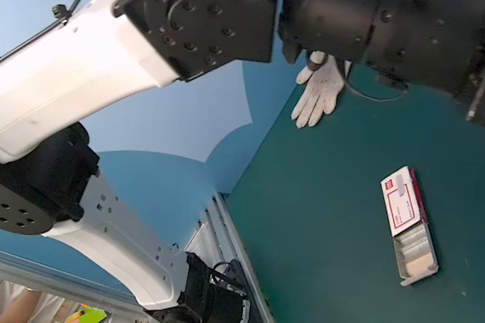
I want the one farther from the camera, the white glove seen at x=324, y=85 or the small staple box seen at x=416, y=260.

the white glove

